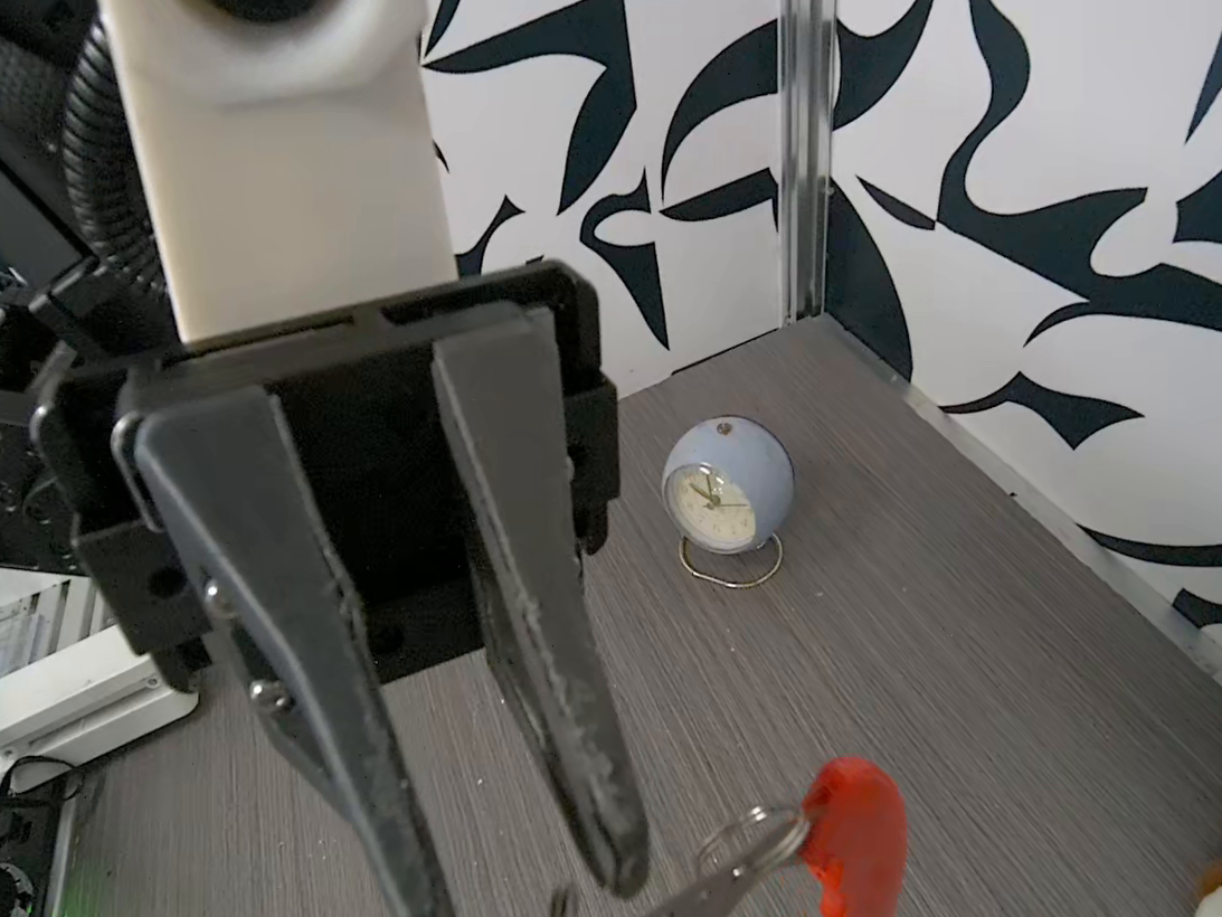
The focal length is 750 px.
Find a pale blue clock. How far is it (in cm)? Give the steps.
Location: (726, 491)
Opposite edges: (664, 500), (792, 500)
Size in pixels = 792 − 664 = 128 px
True size ≈ 8.8 cm
Depth = focal length × true size ÷ size in pixels = 750 × 8.8 ÷ 128 = 51.6 cm
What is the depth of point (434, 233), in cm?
13.4
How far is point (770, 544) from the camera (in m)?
0.562
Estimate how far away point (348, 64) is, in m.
0.102
